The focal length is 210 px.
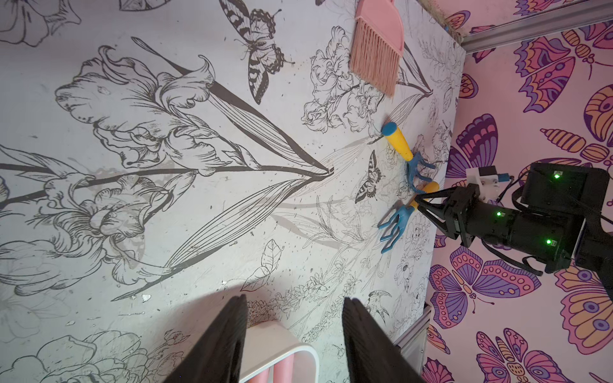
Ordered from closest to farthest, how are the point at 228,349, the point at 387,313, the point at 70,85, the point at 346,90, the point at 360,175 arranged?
the point at 228,349 < the point at 70,85 < the point at 346,90 < the point at 360,175 < the point at 387,313

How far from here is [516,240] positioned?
30.8cm

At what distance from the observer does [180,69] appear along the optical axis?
179 mm

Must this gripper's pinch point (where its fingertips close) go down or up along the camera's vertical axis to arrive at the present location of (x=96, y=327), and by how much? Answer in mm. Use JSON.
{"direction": "down", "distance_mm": 56}

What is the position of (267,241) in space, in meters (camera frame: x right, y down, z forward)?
(-0.036, 0.061, 0.262)

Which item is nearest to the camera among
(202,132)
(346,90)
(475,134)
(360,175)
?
(202,132)

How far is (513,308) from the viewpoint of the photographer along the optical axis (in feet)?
1.747

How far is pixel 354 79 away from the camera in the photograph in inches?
12.03

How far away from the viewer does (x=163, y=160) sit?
0.601 feet

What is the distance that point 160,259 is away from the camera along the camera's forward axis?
7.65 inches

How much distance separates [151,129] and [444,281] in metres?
0.798

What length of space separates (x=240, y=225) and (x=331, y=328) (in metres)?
0.264

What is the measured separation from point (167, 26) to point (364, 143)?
27.8cm

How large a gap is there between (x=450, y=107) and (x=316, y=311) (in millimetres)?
538

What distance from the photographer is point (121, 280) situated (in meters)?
0.179

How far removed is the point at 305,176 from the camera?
0.280 meters

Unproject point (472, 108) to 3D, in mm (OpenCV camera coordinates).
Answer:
(464, -195, 563)

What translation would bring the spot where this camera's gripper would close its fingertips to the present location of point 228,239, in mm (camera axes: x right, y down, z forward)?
(-73, 2, 135)

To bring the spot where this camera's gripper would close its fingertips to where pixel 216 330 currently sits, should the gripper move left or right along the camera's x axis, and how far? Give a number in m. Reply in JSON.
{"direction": "left", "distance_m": 0.027}

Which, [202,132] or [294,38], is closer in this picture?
[202,132]

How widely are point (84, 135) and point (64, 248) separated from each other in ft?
0.257

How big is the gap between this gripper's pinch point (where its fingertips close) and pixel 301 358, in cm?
22.2

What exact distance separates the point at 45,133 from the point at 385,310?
59.3 cm

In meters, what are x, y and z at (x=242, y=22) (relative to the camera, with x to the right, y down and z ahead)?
(-0.051, -0.146, 0.202)

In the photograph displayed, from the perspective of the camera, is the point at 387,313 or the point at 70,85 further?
the point at 387,313

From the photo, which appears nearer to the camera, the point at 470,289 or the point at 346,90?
the point at 346,90

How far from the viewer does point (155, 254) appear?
0.191m
